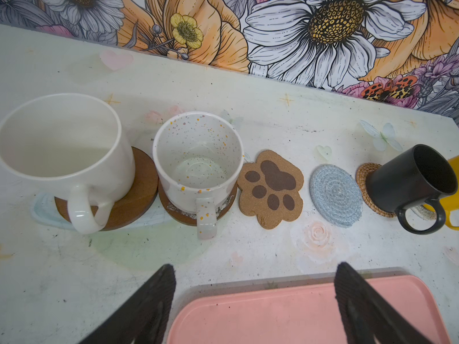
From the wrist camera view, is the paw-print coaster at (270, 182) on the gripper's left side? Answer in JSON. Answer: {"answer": false}
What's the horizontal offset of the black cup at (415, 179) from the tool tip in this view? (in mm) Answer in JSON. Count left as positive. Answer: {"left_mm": -240}
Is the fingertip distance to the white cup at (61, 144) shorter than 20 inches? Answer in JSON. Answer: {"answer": true}
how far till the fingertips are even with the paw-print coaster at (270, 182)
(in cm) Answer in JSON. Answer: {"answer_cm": 21.2}
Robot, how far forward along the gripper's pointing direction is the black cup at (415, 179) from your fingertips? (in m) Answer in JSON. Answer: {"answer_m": 0.184}
